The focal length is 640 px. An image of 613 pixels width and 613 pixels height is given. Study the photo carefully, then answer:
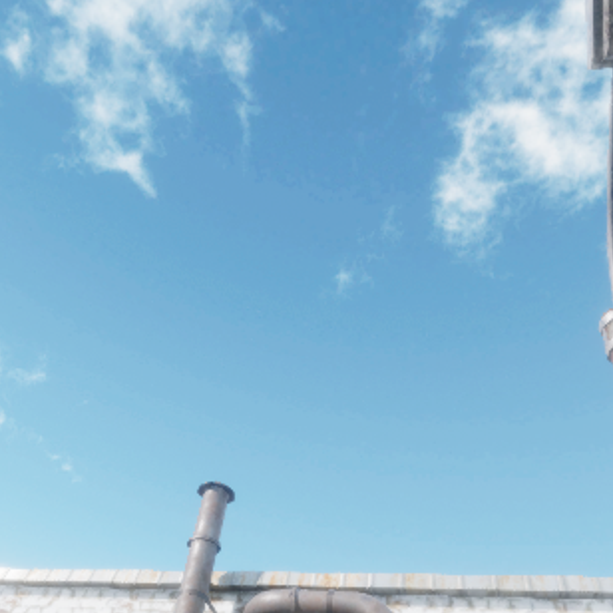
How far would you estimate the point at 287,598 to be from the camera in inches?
452

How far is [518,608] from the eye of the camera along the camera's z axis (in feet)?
38.9

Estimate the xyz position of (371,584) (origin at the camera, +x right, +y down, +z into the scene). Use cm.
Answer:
(132, 582, 1247)

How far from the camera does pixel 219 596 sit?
1307 cm

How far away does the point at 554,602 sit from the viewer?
467 inches

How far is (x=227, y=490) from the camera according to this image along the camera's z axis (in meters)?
14.1

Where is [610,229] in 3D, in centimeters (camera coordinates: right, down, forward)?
(237, -51, 552)

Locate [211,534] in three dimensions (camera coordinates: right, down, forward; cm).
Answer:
(-208, 506, 1307)

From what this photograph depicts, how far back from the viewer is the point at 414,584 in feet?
40.4

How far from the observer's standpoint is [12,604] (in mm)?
13774

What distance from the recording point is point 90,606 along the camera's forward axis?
13.4 metres

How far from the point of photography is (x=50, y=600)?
1369 cm
